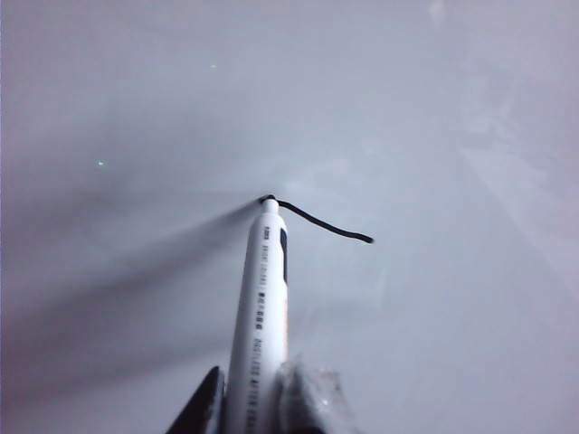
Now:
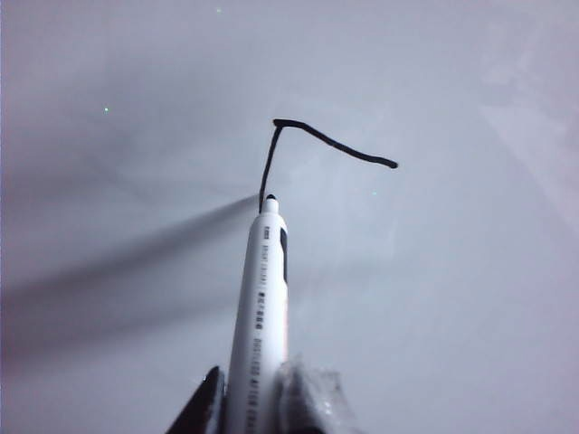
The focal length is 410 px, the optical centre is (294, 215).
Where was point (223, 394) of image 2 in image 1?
on the gripper
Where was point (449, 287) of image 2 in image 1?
[428, 352]
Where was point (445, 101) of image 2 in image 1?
[412, 185]
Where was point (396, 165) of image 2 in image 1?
[373, 239]
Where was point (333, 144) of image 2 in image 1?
[317, 222]
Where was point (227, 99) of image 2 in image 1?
[218, 182]
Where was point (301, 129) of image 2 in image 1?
[285, 208]
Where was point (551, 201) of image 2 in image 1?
[514, 271]
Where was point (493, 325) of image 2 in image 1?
[472, 388]
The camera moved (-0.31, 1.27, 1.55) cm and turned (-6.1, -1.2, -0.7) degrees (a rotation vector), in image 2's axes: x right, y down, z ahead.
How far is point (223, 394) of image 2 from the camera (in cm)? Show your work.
In image 1: it moves with the camera, so can't triangulate
Depth by eye ~ 8.6 cm
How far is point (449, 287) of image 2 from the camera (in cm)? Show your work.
In image 1: (428, 352)
Lens distortion: small
With the camera's turn undone = (428, 352) rotated by (6.1, 1.2, 0.7) degrees = (432, 307)
Shift in y = 307 - 287 = 20 px
Pixels from centre = 307 - 215 = 92 px
Depth = (focal length * move down - pixels from centre * move ahead) / shift = (410 * 1.27 - 92 * 1.55) / 20 = (520.7 - 142.6) / 20 = 378.1 / 20 = 18.9 cm
